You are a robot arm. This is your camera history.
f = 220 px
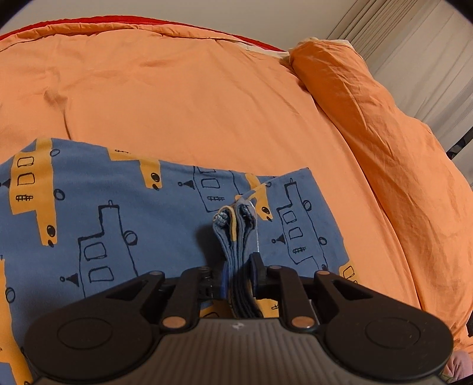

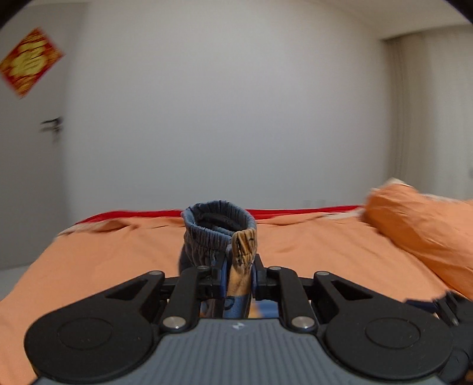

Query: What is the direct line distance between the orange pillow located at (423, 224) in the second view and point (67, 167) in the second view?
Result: 190.2 centimetres.
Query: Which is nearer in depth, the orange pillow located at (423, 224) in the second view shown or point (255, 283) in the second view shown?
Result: Point (255, 283) in the second view shown.
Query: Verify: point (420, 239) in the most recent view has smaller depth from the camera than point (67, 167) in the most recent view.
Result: Yes.
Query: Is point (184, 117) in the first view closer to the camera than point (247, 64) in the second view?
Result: Yes.
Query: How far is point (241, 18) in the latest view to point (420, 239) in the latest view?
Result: 171.4 centimetres.
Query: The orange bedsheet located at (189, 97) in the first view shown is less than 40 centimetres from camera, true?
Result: Yes.
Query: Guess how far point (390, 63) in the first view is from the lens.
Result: 136.8 centimetres.
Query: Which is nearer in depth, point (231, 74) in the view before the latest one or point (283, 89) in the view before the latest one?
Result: Point (231, 74) in the view before the latest one.
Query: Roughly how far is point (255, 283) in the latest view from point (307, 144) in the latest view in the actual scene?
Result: 167.5 centimetres.
